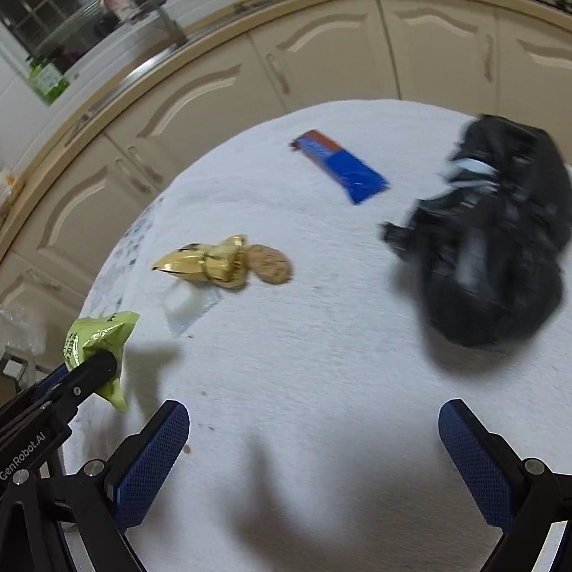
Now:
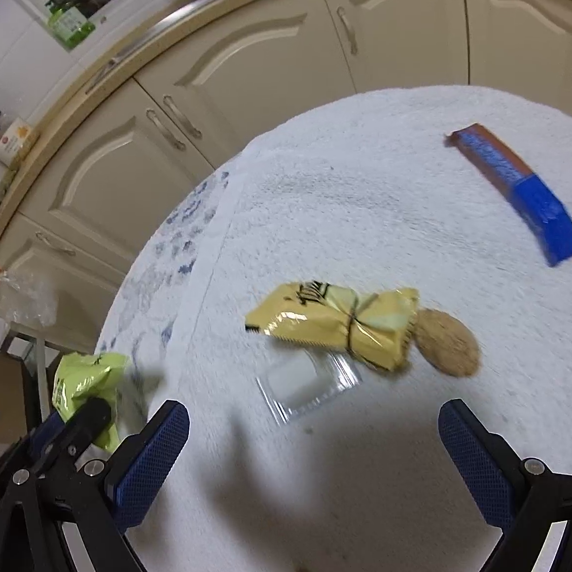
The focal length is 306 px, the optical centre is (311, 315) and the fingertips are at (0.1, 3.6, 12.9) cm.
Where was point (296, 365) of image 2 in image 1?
[179, 290]
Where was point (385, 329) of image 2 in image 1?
[222, 256]
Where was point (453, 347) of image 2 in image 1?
[269, 264]
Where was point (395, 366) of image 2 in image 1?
[239, 285]
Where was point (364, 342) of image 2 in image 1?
[212, 267]
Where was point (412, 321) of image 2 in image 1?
[241, 251]
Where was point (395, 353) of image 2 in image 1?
[228, 270]
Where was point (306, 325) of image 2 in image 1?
[180, 262]
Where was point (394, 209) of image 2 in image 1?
[248, 197]
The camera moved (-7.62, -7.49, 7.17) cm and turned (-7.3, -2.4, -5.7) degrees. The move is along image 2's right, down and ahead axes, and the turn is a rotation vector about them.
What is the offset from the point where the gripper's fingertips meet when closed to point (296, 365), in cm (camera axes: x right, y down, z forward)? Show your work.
Match in image 1: (179, 290)
Lens distortion: small
With the camera's turn undone = (179, 290) rotated by (7.3, 2.4, 5.7) degrees = (196, 238)
Shift in y = 238 − 365 = -127 px
Pixels from centre = 238 − 315 = -77 px
Depth = (focal length × move down − pixels from centre × move ahead) ÷ shift = (306 × (-7.49) − (-77) × 7.17) ÷ (-127) = (-2291.94 − (-552.09)) ÷ (-127) = -1739.85 ÷ (-127) = 13.7 cm
Right of the camera = (x − centre x) × depth ÷ focal length = (296 − 311) × 13.7 ÷ 306 = -0.7 cm
Down from the camera = (y − centre y) × depth ÷ focal length = (365 − 315) × 13.7 ÷ 306 = 2.2 cm
Offset = (right, down, depth) − fingertips = (-0.7, 2.2, 13.7) − (0.1, 3.6, 12.9) = (-0.8, -1.4, 0.8) cm
If I closed now, would that point be between the fingertips? maybe
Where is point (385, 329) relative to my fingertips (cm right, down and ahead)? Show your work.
Match in image 1: (222, 256)
Lens distortion: small
With the camera's turn undone = (222, 256) rotated by (7.3, 2.4, 5.7) degrees = (241, 207)
Shift in x = 241 − 385 = -144 px
Pixels from centre = 241 − 311 = -70 px
Depth = (focal length × move right − pixels from centre × move ahead) ÷ shift = (306 × (-7.62) − (-70) × 7.17) ÷ (-144) = (-2331.72 − (-501.9)) ÷ (-144) = -1829.82 ÷ (-144) = 12.7 cm
Right of the camera = (x − centre x) × depth ÷ focal length = (385 − 311) × 12.7 ÷ 306 = 3.1 cm
Down from the camera = (y − centre y) × depth ÷ focal length = (329 − 315) × 12.7 ÷ 306 = 0.6 cm
Offset = (right, down, depth) − fingertips = (3.1, 0.6, 12.7) − (0.1, 3.6, 12.9) = (3.0, -3.0, -0.2) cm
If I closed now, would that point be between the fingertips? no
